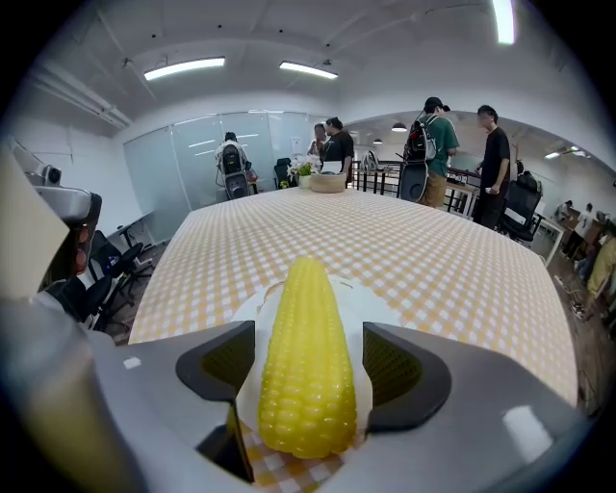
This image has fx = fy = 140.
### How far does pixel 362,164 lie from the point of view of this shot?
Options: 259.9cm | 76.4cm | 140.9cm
259.9cm

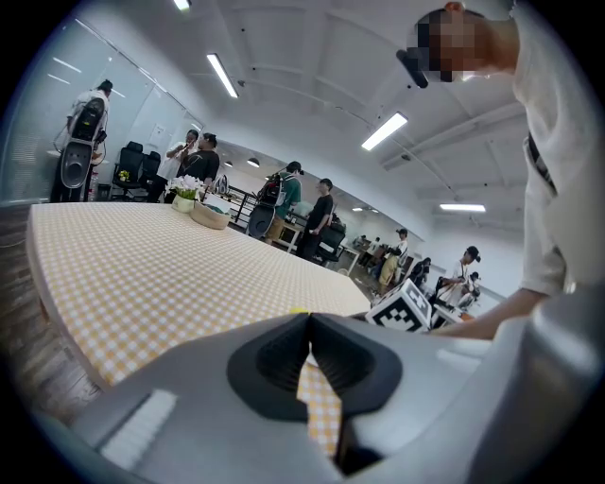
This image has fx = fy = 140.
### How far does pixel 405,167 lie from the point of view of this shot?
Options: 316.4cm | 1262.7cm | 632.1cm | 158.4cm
316.4cm

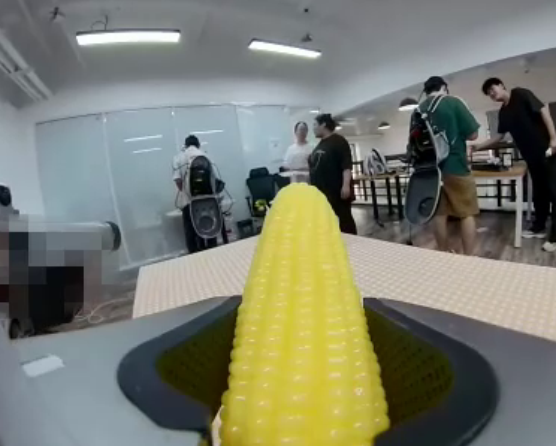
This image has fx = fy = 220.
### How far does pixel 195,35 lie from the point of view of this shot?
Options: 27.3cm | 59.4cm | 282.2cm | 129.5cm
282.2cm

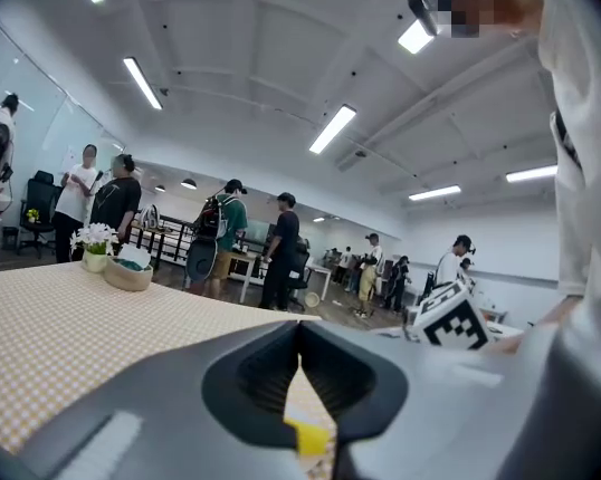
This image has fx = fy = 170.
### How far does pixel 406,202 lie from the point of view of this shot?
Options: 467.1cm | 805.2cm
467.1cm

